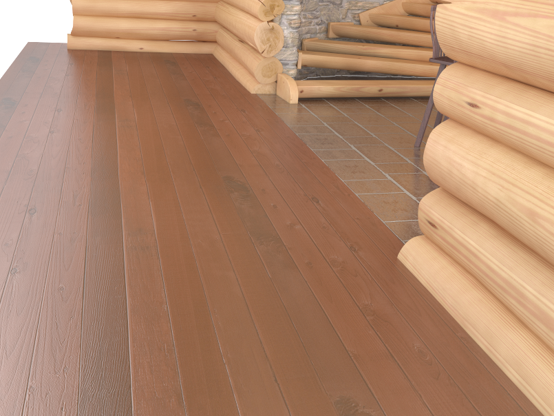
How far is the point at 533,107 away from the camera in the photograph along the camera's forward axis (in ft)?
8.56

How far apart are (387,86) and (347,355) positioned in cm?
555

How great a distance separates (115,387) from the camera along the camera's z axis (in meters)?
2.47

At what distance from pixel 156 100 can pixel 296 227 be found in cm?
362

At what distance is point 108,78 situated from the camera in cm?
800

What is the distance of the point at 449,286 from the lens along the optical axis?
321 cm

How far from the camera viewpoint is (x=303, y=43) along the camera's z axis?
27.5 ft

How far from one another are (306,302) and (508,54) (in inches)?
60.5

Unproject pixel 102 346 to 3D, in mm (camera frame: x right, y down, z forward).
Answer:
(-771, 612, 2716)

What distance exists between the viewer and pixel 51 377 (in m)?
2.51

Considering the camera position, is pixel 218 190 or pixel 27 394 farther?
pixel 218 190

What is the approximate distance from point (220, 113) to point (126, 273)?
11.8 feet

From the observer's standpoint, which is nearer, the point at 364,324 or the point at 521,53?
the point at 521,53

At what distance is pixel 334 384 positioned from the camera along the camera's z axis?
8.41ft

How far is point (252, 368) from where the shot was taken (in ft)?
8.63

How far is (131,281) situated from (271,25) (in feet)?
16.1

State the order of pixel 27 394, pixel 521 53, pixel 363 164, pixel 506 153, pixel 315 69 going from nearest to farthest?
pixel 27 394, pixel 521 53, pixel 506 153, pixel 363 164, pixel 315 69

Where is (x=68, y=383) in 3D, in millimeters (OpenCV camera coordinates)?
(-839, 705, 2482)

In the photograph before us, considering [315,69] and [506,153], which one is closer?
[506,153]

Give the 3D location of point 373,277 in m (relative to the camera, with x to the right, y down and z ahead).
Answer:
(0.55, 0.39, 3.45)

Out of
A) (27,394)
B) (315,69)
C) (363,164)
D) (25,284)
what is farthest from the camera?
(315,69)

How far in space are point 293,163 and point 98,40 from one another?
237 inches

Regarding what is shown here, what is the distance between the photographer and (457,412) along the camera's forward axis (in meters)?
2.45
